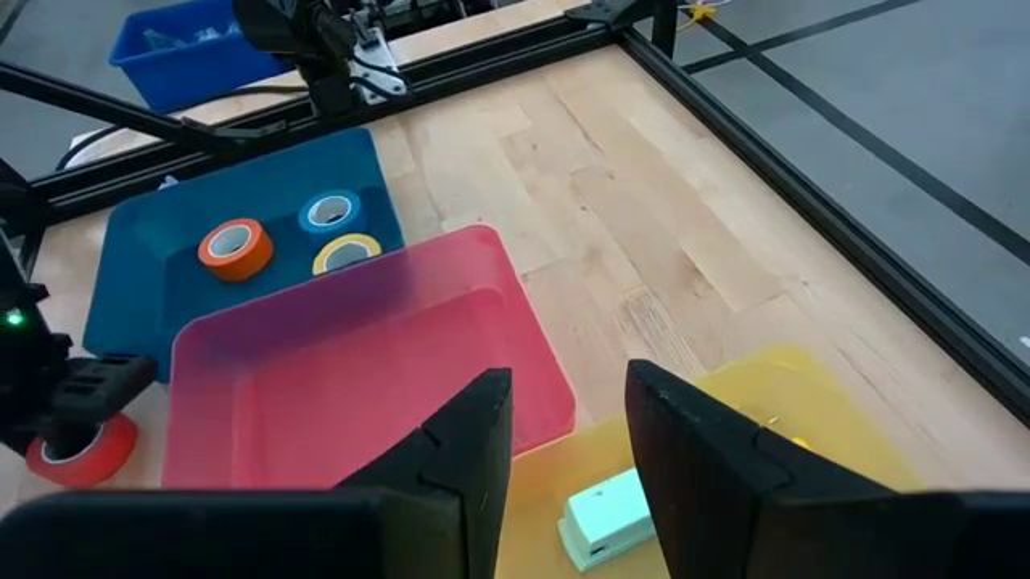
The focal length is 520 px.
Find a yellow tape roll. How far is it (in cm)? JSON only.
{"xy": [351, 248], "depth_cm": 46.4}
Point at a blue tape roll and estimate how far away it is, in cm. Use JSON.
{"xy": [330, 216], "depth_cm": 51.5}
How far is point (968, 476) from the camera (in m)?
0.322
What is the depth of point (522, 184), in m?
0.538
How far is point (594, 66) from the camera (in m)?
0.659
